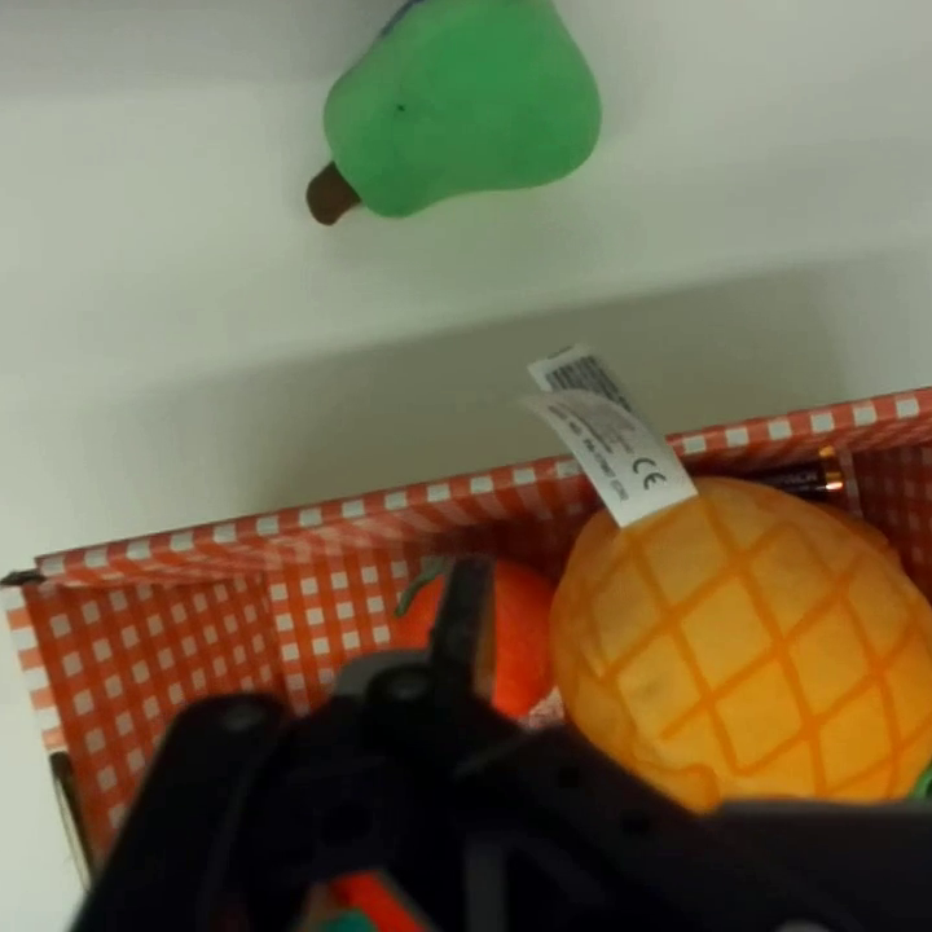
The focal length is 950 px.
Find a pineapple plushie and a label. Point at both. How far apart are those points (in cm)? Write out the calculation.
Pineapple plushie: pixel (751, 677), depth ~ 19.8 cm
Label: pixel (625, 457), depth ~ 21.3 cm
Difference across the image ~ 5.3 cm
Depth difference = 21.3 - 19.8 = 1.5 cm
Total distance = sqrt(difference across the image**2 + depth difference**2) = sqrt(5.3**2 + 1.5**2) = 5.5 cm
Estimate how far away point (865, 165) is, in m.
0.319
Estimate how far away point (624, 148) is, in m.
0.316
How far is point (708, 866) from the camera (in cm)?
7.8
